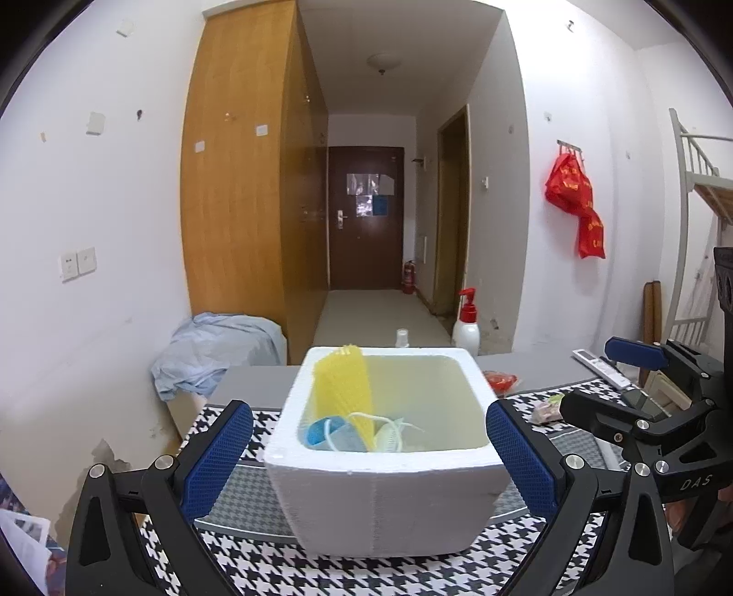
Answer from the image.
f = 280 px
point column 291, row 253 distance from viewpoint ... 158.4 centimeters
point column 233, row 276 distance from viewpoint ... 137.0 centimeters
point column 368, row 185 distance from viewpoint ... 355.1 centimeters
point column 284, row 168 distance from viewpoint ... 127.7 centimeters
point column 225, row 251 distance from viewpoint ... 131.9 centimeters
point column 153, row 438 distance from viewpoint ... 93.7 centimeters
